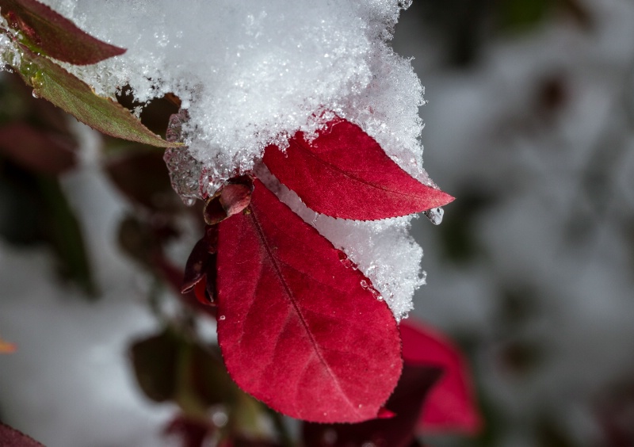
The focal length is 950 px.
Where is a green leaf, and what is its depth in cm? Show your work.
Location: (83, 101)
Opposite edges: (21, 63), (175, 147)
Apparent span = √((175 - 21)² + (147 - 63)²) = 175 px
Physical span ≈ 2.9 cm
Depth = focal length × physical span / apparent span = 950 × 2.9 / 175 = 15.7 cm
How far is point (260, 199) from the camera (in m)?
0.18
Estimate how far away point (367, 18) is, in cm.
17.4
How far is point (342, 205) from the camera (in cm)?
17.2
